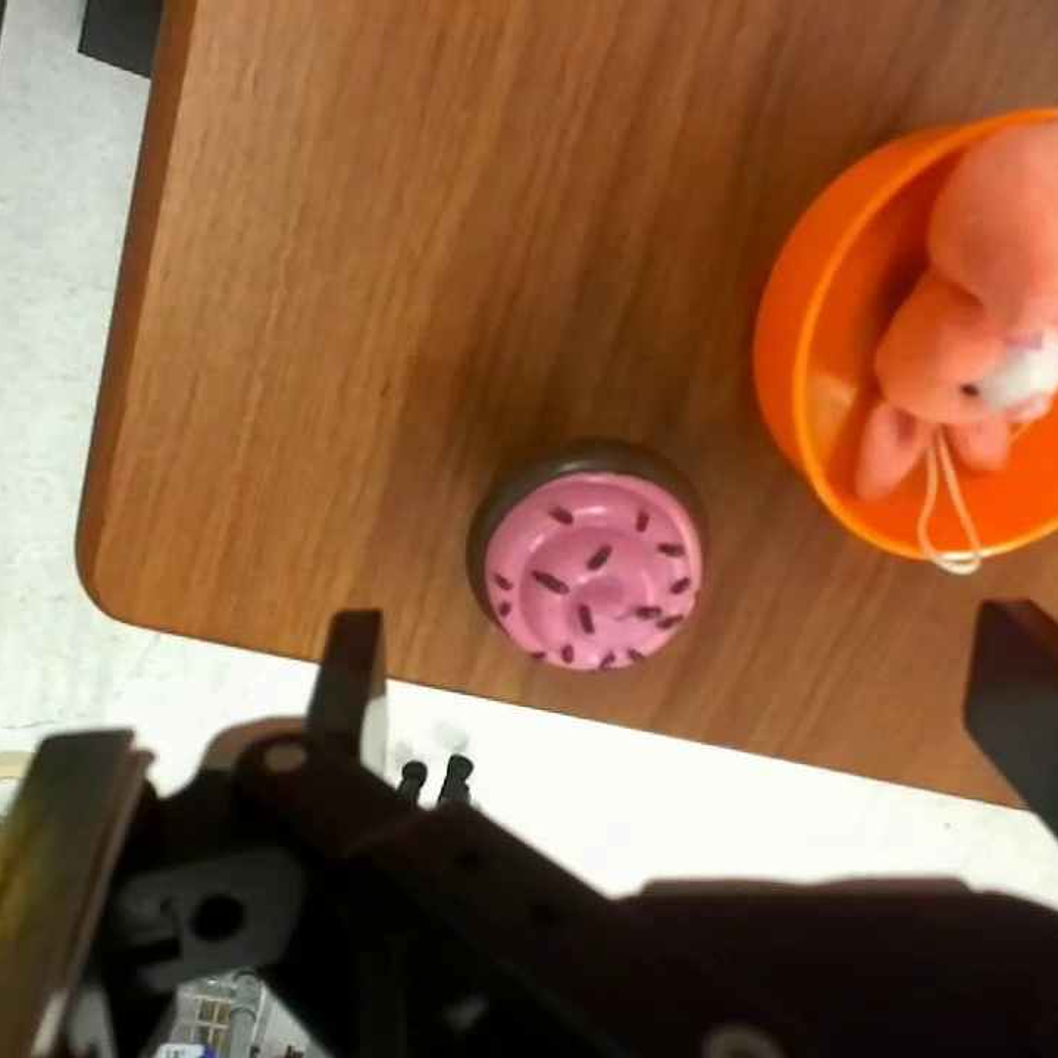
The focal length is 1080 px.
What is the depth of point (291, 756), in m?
0.115
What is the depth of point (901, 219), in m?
0.217
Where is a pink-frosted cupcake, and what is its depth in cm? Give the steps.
Location: (584, 560)
Edge pixels: (468, 554), (701, 554)
Apparent span = 701 - 468 = 233 px
Actual span ≈ 4.6 cm
Depth = focal length × actual span / apparent span = 1080 × 4.6 / 233 = 21.3 cm
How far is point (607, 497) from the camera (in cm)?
20.6
